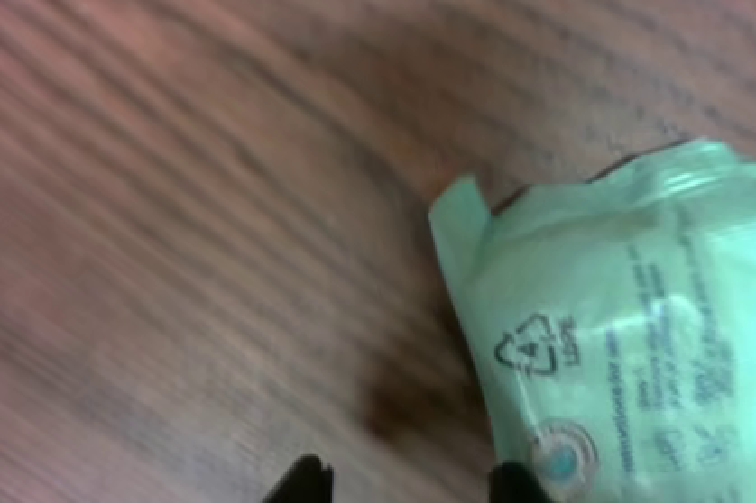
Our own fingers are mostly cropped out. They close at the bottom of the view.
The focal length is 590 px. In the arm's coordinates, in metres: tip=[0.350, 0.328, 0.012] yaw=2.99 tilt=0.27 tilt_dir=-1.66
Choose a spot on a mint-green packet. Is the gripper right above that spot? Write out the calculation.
Mint-green packet: pixel (715, 298)
Going straight down, the gripper lands at: (429, 442)
Error right in the picture: about 0.045 m
Error up in the picture: about 0.032 m
Picture right, in the arm's axes = (cos(yaw), sin(yaw)) = (cos(2.99), sin(2.99)) = (-0.989, 0.151)
Picture up, in the arm's axes = (-sin(yaw), cos(yaw)) = (-0.151, -0.989)
Move = error right * picture right + error up * picture up = 0.045 * (-0.989, 0.151) + 0.032 * (-0.151, -0.989) = (-0.049, -0.025) m
New position = tip + move = (0.350, 0.328) + (-0.049, -0.025) = (0.301, 0.303) m
Distance to move = sqrt((-0.049)^2 + (-0.025)^2) = 0.055 m
Lined up (within 0.02 m)? 0.055 >= 0.02, so no
